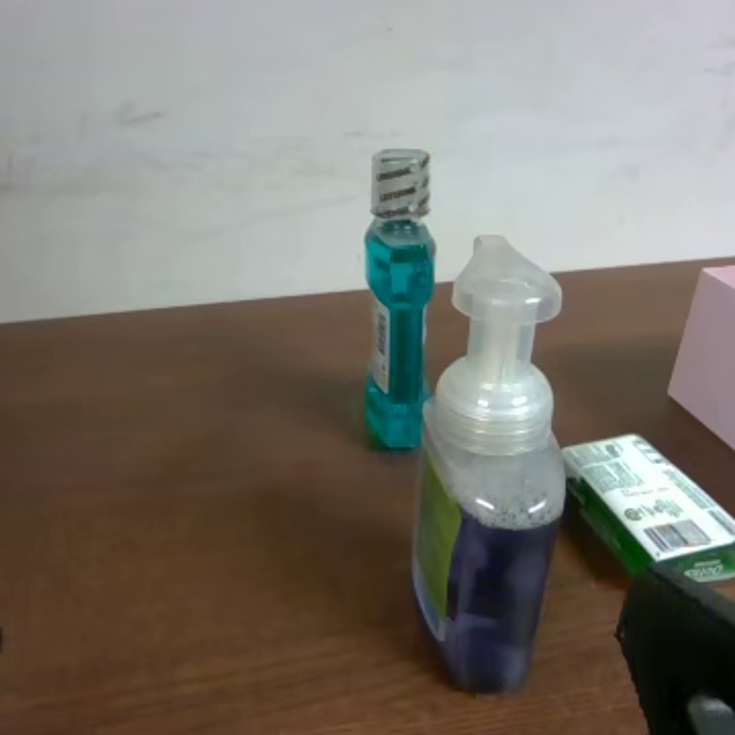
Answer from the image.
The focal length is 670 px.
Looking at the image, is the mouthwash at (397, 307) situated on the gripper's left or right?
Right.
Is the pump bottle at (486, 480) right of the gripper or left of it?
Right.
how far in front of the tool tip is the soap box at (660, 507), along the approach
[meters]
0.191 m.
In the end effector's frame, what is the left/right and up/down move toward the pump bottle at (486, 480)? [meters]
0.061 m to the right / 0.065 m down.
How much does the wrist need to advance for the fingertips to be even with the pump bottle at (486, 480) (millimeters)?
120 mm.
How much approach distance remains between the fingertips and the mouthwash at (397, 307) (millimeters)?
274 mm.
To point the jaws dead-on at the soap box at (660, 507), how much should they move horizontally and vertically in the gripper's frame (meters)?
0.171 m to the right / 0.132 m down.
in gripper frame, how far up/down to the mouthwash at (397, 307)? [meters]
0.059 m down.
